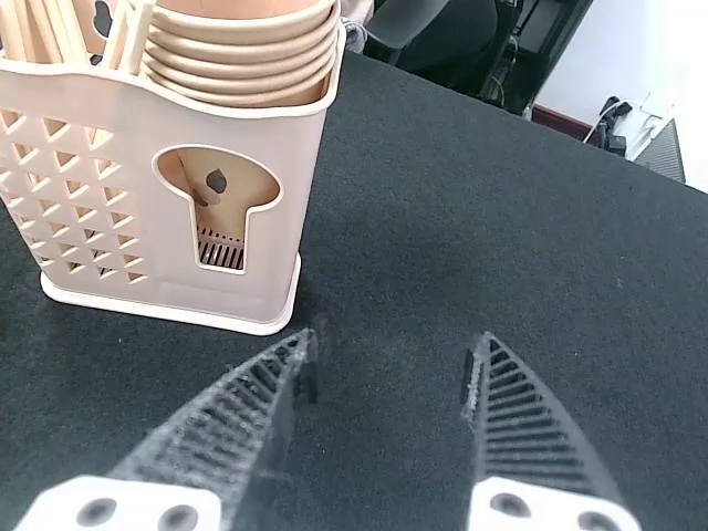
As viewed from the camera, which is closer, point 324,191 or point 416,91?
point 324,191

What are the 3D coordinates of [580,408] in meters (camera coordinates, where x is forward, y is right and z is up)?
(0.294, 0.136, -0.087)

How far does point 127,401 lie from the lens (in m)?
0.253

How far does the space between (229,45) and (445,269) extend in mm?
225

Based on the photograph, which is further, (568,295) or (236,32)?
(568,295)

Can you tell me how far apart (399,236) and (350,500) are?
6.84 inches

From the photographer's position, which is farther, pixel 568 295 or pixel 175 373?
pixel 568 295

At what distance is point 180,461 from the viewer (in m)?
0.085

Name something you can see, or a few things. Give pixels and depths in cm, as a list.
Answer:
- cups (245, 50): 15.3 cm
- basket (112, 188): 20.7 cm

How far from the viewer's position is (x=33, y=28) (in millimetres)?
206

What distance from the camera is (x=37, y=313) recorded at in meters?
0.270

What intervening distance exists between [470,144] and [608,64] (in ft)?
4.463

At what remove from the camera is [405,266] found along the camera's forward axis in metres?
0.335

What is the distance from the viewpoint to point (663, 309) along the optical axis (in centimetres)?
35.4

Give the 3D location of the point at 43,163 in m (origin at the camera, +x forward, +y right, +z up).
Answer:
(0.195, -0.117, 0.037)

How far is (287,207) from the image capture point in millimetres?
207

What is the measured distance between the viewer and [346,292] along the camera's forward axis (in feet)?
1.030

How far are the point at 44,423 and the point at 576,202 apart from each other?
1.275 feet
